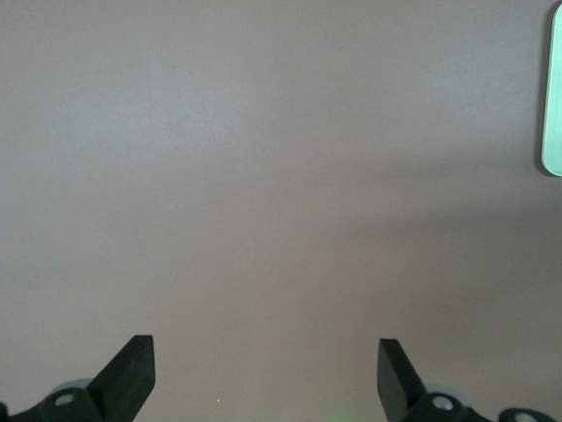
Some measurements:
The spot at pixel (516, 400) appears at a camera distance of 66.0 cm.
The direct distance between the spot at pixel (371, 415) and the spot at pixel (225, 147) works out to 53.7 cm.
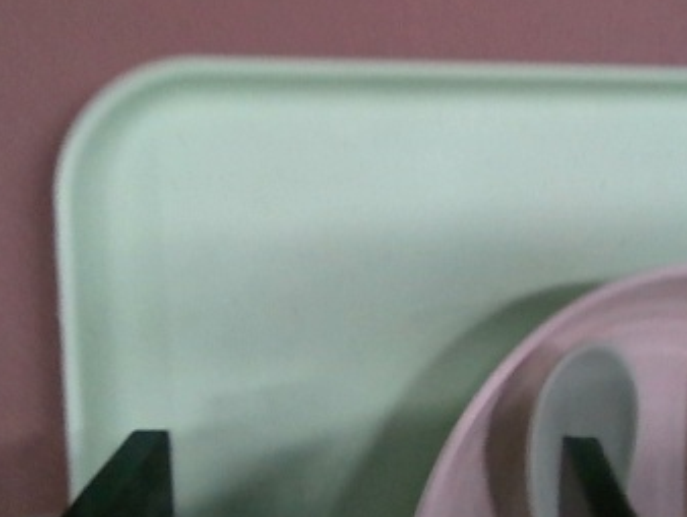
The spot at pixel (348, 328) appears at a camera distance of 21.5 cm.
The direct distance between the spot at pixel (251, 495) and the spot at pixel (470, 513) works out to 5.6 cm.
